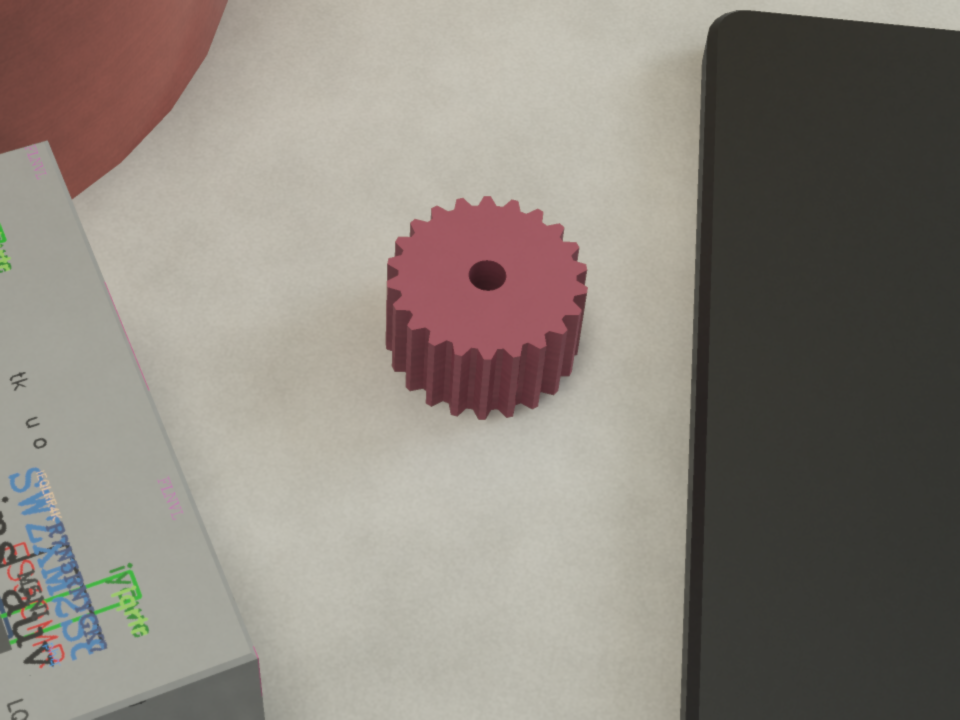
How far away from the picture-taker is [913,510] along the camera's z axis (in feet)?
1.173

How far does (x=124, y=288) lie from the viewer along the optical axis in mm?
391

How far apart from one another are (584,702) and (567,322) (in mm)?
70

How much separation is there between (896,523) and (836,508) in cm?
1.1

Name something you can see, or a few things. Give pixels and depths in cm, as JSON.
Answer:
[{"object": "gear", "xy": [484, 307], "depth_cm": 36.7}]

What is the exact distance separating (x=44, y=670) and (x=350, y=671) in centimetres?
8.1

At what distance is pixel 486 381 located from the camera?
0.367 metres

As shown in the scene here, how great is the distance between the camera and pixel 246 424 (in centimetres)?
37.5

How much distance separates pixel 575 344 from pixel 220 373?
0.068 metres

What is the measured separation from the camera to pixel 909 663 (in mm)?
341

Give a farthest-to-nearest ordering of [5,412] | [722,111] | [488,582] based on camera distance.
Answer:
[722,111], [488,582], [5,412]

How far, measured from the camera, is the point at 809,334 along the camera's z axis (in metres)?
0.378

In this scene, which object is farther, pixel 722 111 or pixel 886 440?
pixel 722 111

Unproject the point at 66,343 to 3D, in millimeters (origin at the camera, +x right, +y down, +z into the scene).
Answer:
(-64, -3, 308)

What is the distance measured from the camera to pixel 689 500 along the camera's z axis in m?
0.364

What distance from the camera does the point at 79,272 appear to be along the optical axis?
1.036 feet

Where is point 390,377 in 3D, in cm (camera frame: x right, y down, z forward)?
(-1.7, 0.3, 38.2)
